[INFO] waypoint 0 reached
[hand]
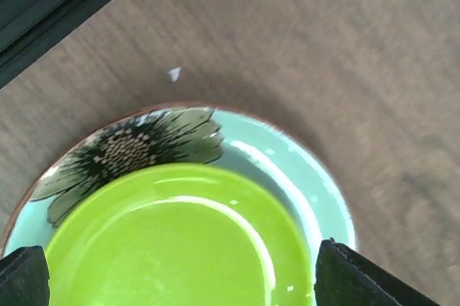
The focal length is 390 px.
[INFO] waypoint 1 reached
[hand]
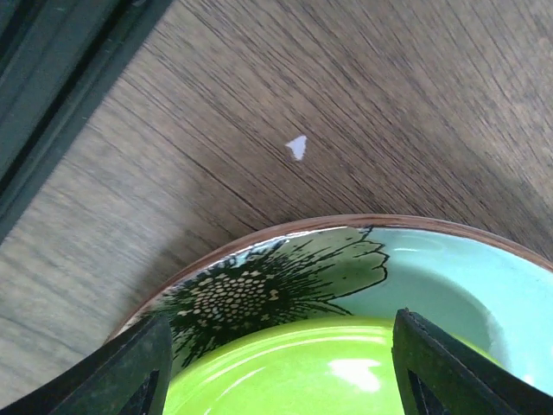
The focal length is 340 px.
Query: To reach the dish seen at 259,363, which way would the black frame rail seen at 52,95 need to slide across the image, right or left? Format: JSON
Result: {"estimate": "right"}
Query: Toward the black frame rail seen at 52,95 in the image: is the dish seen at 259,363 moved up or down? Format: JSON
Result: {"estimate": "up"}
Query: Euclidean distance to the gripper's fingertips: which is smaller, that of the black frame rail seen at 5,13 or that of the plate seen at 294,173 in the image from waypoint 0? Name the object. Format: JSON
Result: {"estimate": "plate"}
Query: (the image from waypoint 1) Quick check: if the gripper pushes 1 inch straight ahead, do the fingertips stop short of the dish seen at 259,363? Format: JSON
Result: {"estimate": false}
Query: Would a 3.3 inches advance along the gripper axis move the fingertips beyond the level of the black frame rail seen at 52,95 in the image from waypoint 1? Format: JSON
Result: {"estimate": true}
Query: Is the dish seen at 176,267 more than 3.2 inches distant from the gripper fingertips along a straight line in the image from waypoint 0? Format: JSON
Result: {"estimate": true}
